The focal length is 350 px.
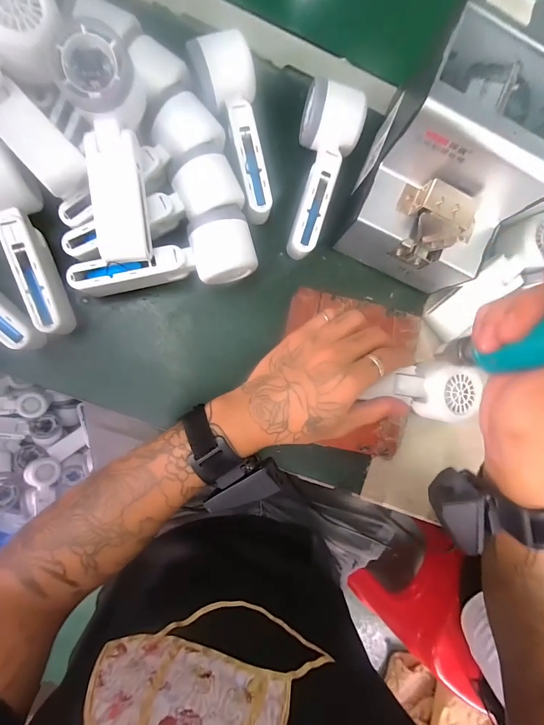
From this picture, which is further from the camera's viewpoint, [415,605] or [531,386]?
[415,605]

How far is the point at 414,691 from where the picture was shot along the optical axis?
1037 millimetres

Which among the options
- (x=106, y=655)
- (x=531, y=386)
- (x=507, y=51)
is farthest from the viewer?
(x=507, y=51)

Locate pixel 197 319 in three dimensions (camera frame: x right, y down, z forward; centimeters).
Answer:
(-7.8, -4.4, 35.9)

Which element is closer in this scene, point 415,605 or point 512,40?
point 512,40

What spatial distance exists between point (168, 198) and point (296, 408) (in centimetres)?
22.1

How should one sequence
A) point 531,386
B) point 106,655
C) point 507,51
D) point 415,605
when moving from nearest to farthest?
point 531,386
point 106,655
point 507,51
point 415,605

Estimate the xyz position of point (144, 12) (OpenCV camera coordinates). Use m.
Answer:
(-0.122, -0.336, 0.332)

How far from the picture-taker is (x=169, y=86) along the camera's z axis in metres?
0.309

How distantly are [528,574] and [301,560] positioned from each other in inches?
10.07

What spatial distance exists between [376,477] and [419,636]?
22.89 inches

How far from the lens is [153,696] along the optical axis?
0.672 ft

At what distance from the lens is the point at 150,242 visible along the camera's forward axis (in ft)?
0.991

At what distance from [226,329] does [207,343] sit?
1.01 inches

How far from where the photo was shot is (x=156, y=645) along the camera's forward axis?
24.1 centimetres

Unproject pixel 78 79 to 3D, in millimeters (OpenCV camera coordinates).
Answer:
(-143, -210, 255)

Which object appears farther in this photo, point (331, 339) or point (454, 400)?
point (454, 400)

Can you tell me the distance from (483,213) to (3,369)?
1.496ft

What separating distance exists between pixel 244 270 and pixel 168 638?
0.304 meters

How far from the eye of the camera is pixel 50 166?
0.910ft

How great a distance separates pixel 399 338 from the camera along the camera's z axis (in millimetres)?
340

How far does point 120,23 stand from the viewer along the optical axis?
0.296m

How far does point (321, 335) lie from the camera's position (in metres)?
0.285
